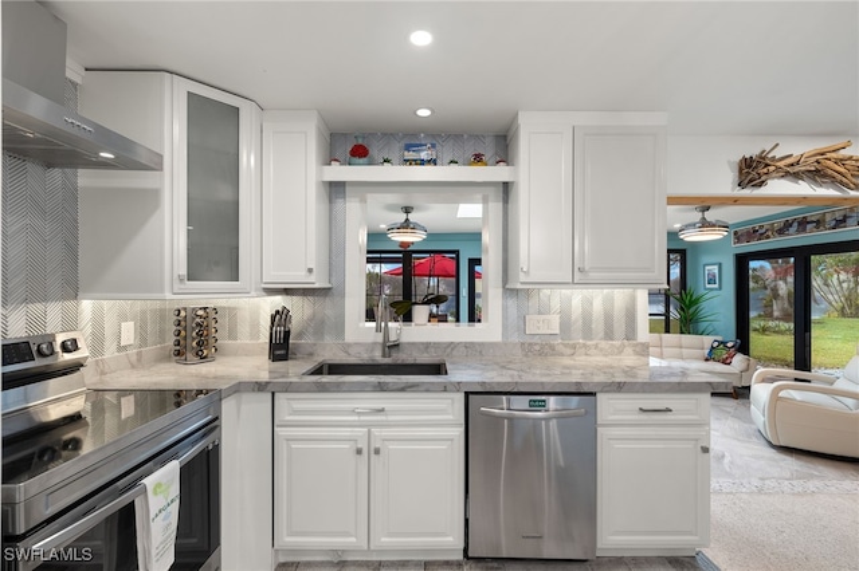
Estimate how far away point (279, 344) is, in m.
2.605
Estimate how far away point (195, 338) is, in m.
2.516
